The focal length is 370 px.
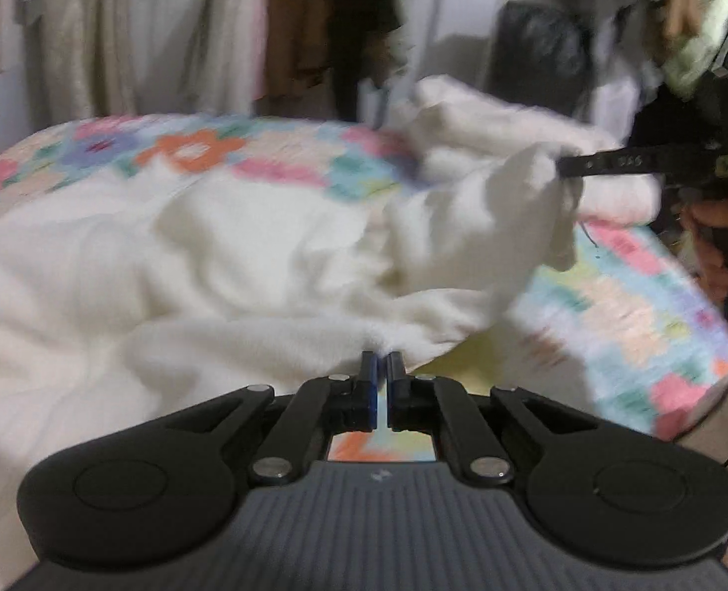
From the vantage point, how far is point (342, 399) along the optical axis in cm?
10.4

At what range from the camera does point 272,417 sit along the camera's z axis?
0.293ft

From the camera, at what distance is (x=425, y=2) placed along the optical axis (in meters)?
0.869

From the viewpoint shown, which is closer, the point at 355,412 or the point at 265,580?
the point at 265,580

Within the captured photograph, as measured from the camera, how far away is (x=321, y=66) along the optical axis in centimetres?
77.6

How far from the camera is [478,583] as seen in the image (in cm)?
3.9

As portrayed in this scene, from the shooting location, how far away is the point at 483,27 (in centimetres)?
91.5

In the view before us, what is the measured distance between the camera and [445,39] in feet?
3.141

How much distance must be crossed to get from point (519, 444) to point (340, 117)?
0.930m

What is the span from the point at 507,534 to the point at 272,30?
3.195 ft

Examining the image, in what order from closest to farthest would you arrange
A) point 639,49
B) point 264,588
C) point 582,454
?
point 264,588 → point 582,454 → point 639,49

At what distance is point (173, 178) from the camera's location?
39.0cm

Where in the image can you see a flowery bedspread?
(618, 310)

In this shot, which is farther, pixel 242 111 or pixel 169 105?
pixel 169 105

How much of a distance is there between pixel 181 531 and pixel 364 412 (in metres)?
0.064

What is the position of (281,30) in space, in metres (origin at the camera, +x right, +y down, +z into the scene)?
(-0.207, -0.637, 0.706)

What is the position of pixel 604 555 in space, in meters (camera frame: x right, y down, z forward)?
(0.037, 0.041, 0.037)
